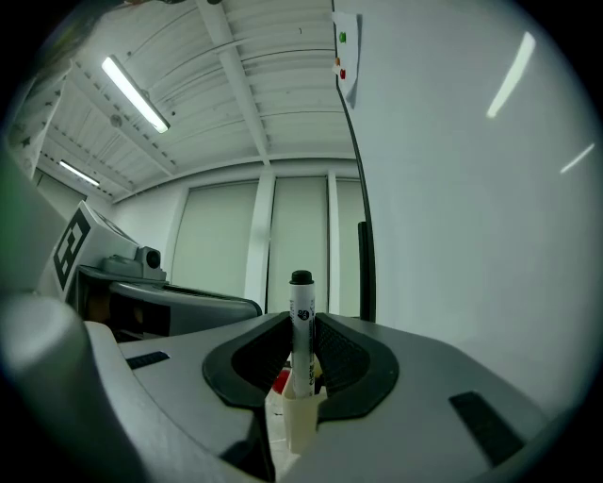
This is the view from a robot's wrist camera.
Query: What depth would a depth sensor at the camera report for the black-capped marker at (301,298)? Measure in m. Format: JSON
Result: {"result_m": 0.09}
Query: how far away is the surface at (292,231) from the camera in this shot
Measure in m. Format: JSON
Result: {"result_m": 1.93}
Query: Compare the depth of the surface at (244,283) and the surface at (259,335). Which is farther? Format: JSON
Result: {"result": "surface at (244,283)"}
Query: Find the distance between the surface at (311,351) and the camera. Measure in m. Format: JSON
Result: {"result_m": 0.09}
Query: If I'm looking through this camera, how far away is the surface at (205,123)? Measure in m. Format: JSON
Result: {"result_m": 1.43}
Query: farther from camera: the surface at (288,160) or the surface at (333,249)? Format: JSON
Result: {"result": "surface at (288,160)"}
